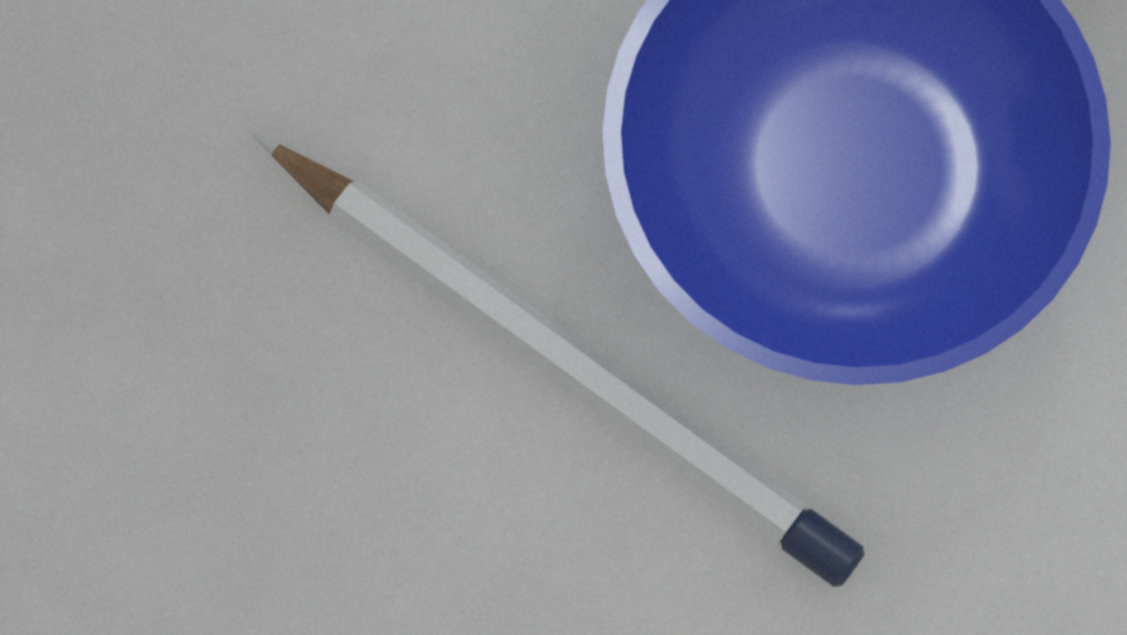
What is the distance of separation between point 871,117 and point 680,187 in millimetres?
36

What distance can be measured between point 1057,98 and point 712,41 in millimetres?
60

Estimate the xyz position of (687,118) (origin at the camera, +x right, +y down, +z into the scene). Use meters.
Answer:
(0.021, -0.034, 0.604)

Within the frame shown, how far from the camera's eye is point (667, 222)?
23.42 inches

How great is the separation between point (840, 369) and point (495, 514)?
0.211ft

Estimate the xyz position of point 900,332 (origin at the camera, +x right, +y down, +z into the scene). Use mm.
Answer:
(57, 3, 593)

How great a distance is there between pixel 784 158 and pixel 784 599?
7.6cm

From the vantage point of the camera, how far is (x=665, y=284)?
22.91 inches

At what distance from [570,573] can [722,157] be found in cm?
7.6

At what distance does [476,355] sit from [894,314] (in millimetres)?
72

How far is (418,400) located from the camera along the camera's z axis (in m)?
0.599

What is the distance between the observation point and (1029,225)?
59.6cm

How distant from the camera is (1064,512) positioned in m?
0.595

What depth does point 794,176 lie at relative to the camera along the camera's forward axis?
0.604 m

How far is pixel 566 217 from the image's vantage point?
607 mm

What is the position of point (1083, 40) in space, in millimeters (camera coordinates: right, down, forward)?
(88, -47, 592)

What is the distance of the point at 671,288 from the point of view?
582 millimetres

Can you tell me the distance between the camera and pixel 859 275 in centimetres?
60.0
